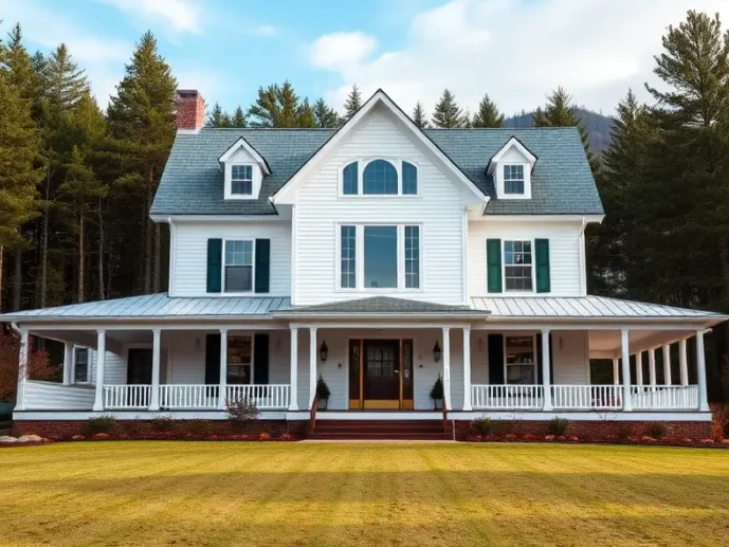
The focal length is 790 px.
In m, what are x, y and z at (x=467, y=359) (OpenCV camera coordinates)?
(2.81, 2.34, 21.71)

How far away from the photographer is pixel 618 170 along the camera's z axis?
44.1 meters

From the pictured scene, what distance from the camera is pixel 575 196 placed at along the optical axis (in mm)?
24809

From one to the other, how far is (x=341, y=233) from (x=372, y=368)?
4.13 meters

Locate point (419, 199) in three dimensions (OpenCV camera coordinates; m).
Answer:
(1.58, -2.13, 22.88)

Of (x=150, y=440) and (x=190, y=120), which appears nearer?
(x=150, y=440)

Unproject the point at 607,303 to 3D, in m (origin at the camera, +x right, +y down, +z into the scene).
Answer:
(7.15, 0.87, 23.32)

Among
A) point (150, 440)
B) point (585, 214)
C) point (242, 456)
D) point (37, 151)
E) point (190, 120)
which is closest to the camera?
point (242, 456)

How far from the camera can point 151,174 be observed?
42736mm

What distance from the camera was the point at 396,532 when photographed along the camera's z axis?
7.16 metres

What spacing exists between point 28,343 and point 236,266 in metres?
6.35

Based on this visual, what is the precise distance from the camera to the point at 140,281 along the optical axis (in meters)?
47.1

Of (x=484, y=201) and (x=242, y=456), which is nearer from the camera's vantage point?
(x=242, y=456)

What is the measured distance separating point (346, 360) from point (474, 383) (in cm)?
395

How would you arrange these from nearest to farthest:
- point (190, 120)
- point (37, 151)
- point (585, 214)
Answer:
point (585, 214), point (190, 120), point (37, 151)

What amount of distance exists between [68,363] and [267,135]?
33.8ft

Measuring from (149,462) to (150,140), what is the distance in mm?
32427

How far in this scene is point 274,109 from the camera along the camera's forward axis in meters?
48.6

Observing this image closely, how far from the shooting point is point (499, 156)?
2483cm

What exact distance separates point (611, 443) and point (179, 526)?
14.4 meters

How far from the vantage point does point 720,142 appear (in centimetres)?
3177

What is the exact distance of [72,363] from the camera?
27049 millimetres

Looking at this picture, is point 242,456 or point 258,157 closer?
point 242,456
